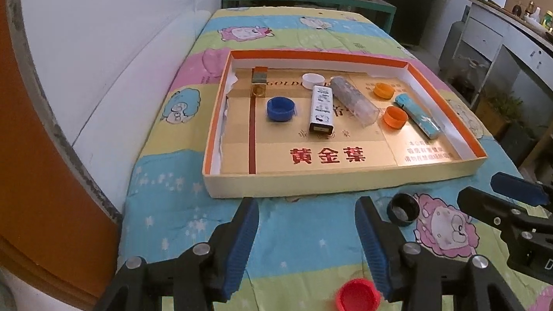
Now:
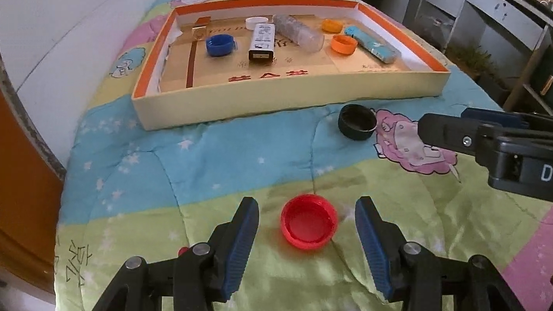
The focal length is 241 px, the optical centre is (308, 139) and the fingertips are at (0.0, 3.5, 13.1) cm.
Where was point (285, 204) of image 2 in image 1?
[342, 285]
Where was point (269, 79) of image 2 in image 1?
[332, 167]
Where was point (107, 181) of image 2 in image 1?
[173, 243]
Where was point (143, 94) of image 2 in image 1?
[211, 167]
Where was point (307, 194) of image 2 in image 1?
[359, 278]
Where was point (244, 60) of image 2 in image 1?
[304, 130]
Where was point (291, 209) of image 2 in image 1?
[346, 289]
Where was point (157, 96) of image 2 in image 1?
[229, 177]
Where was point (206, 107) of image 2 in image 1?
[274, 189]
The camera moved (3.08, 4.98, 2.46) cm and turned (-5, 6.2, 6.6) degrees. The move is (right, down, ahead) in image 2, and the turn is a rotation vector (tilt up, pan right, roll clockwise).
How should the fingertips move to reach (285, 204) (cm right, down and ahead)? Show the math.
Same point in image 1: (342, 285)
Lens distortion: too large to triangulate
Depth by eye ≈ 12.7 cm
Right of the camera = (x − centre x) × depth ÷ focal length = (285 − 308) × 12.7 ÷ 241 = -1.2 cm
Down from the camera = (y − centre y) × depth ÷ focal length = (204 − 139) × 12.7 ÷ 241 = 3.4 cm
From the fingertips = (right, down, depth) − fingertips = (-1.2, 3.4, 12.7) − (0.0, 3.5, 13.1) = (-1.2, -0.1, -0.4) cm
Between the fingers? yes
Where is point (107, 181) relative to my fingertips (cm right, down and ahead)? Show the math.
Same point in image 1: (173, 243)
Lens distortion: too large to triangulate
Depth by eye ≈ 12.3 cm
Right of the camera ≈ -14.1 cm
Down from the camera ≈ 3.0 cm
From the fingertips = (right, down, depth) − fingertips = (-14.1, 3.0, 12.3) − (0.0, 3.5, 13.1) = (-14.1, -0.5, -0.8) cm
Between the fingers? no
